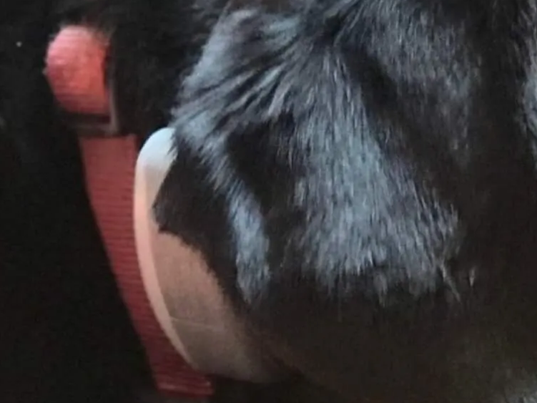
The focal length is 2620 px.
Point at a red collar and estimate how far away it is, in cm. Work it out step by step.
Location: (114, 194)
Edges: (65, 26), (176, 396)
Span in pixels = √((176 - 65)² + (396 - 26)²) = 386 px
Actual span ≈ 8.6 cm
Distance from the camera = focal length · actual span / span in pixels = 2620 · 8.6 / 386 = 58.4 cm
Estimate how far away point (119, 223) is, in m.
0.59
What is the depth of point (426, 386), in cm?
52.4
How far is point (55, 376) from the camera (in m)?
0.61
